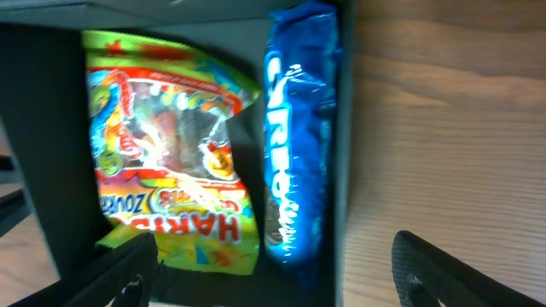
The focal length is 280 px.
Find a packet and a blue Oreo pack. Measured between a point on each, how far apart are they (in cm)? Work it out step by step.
Packet: pixel (167, 94), depth ≈ 18.2 cm
Blue Oreo pack: pixel (302, 50), depth ≈ 14.8 cm
Difference in the image plane ≈ 8.6 cm
Depth difference = 18.2 − 14.8 = 3.4 cm
Distance = √(difference in the image plane² + depth difference²) = √(8.6² + 3.4²) = 9.2 cm
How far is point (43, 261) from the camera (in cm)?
31.2
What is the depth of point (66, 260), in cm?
20.0
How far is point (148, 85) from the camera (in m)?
0.186
